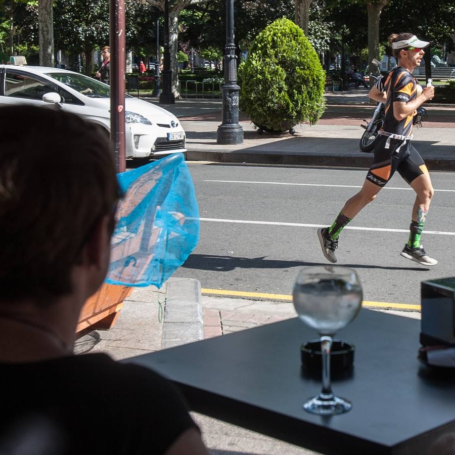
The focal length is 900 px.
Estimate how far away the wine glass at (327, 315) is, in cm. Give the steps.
Opposite edges: (331, 266), (316, 414)
True size ≈ 36.4 cm
Size in the image = √((331 − 316)² + (414 − 266)²) = 149 px
Depth = focal length × true size ÷ size in the image = 900 × 36.4 ÷ 149 = 219.9 cm
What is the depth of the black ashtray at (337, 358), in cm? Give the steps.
Opposite edges: (300, 356), (354, 356)
True size ≈ 14.9 cm
Size in the image = 354 − 300 = 54 px
Depth = focal length × true size ÷ size in the image = 900 × 14.9 ÷ 54 = 248.3 cm
